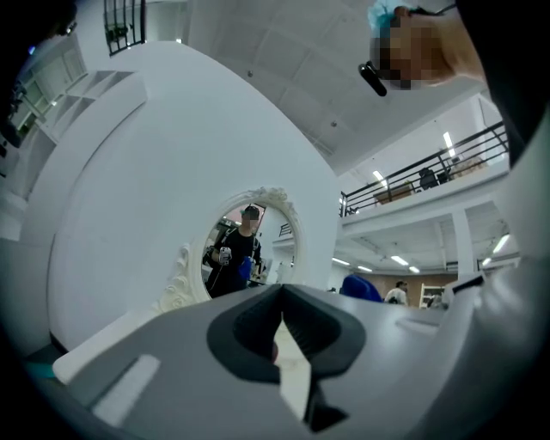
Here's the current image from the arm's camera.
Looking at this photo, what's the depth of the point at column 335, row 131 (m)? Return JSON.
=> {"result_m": 3.67}
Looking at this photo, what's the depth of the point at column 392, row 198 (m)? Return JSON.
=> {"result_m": 2.36}
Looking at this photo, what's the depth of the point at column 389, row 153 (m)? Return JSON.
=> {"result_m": 3.19}
